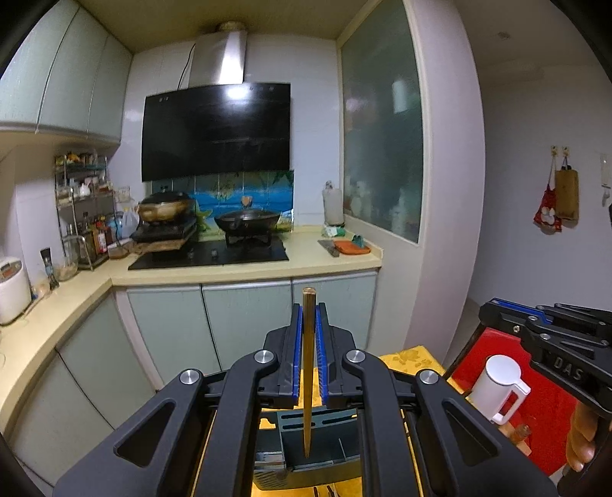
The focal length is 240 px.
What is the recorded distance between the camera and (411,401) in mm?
62

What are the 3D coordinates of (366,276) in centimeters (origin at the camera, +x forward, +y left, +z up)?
(100.6, -26.7, -9.7)

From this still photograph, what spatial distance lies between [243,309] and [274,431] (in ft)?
2.297

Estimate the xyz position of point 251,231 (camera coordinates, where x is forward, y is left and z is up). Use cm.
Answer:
(104.1, 24.5, 9.9)

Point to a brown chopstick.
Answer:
(308, 367)

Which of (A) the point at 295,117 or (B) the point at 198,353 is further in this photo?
(A) the point at 295,117

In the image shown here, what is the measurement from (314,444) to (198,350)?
87.8 centimetres

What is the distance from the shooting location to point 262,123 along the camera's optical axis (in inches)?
43.46

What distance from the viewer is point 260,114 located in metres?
1.085

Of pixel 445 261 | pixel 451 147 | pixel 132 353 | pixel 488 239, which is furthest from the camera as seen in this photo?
pixel 488 239

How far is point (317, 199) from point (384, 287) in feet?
2.339

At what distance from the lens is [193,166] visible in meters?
1.094

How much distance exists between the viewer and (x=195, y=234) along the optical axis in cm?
130.8

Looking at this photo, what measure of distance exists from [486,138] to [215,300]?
235.8cm

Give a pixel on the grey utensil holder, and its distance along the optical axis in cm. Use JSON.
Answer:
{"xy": [318, 451], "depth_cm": 25.3}

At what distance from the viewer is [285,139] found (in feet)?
3.804

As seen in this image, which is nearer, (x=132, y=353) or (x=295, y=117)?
(x=132, y=353)

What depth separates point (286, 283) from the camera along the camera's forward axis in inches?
36.71

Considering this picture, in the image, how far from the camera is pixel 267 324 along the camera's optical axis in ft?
3.190
